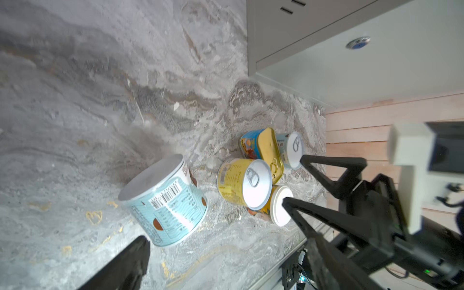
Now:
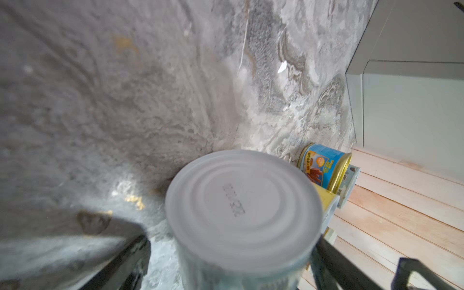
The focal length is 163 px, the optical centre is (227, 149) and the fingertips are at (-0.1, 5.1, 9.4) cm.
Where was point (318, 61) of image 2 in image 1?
[208, 86]
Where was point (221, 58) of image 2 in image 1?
[129, 123]
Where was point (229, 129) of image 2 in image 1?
[154, 152]
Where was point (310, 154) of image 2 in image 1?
[243, 140]
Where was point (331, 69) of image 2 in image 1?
[228, 82]
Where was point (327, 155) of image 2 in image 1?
[252, 136]
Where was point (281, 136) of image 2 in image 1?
[205, 140]
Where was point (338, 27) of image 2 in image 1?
[213, 61]
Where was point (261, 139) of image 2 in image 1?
[185, 148]
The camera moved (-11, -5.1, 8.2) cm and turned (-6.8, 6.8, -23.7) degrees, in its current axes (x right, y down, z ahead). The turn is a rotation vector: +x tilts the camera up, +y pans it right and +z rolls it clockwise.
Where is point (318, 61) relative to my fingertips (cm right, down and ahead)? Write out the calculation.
Match in image 1: (208, 86)
Lens distortion: small
With the camera's turn undone = (208, 86) rotated by (6.8, -6.8, 23.7) degrees = (220, 56)
Shift in x = 220 - 318 = -98 px
Pixels from centre = 220 - 227 = -7 px
Depth = (focal length * move right - pixels from centre * move ahead) / shift = (163 * (-11) - (-7) * 8.2) / (-98) = (-1793 - (-57.4)) / (-98) = -1735.6 / (-98) = 17.7 cm
Right of the camera: about 10.0 cm
Down from the camera: about -9.0 cm
From the fingertips = (right, down, depth) - fingertips = (10.0, -9.0, 17.7) - (-0.1, 5.1, 9.4) = (10.1, -14.1, 8.3) cm
If I closed now, would that point be between the fingertips? no
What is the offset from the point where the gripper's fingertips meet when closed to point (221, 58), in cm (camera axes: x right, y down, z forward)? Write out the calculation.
Match in image 1: (129, 123)
Lens distortion: small
With the camera's turn undone = (129, 123) rotated by (6.8, -6.8, 23.7) degrees = (122, 54)
Shift in x = 122 - 221 = -99 px
Pixels from centre = 122 - 227 = -105 px
Depth = (focal length * move right - pixels from centre * move ahead) / shift = (163 * (-11) - (-105) * 8.2) / (-99) = (-1793 - (-861)) / (-99) = -932 / (-99) = 9.4 cm
Right of the camera: about -0.3 cm
Down from the camera: about -4.9 cm
From the fingertips = (right, down, depth) - fingertips = (-0.3, -4.9, 9.4) - (-0.1, 5.1, 9.4) = (-0.2, -10.0, 0.0) cm
If I closed now, would that point be between the fingertips? no
